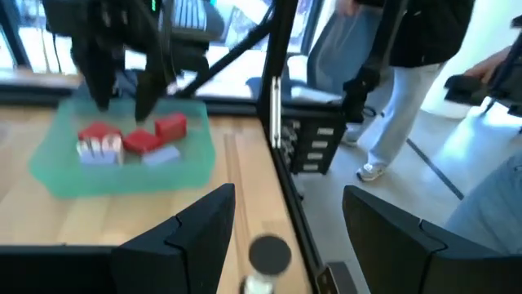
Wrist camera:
On a slide of this picture viewed from its printed side, which way from the round black top cap seen at (271, 253) is the lilac-blue block seen at (167, 153), right or left? left
Consider two statements: the lilac-blue block seen at (167, 153) is to the right of the round black top cap seen at (271, 253), and the lilac-blue block seen at (167, 153) is to the left of the round black top cap seen at (271, 253). Which statement holds, the first claim or the second claim? the second claim
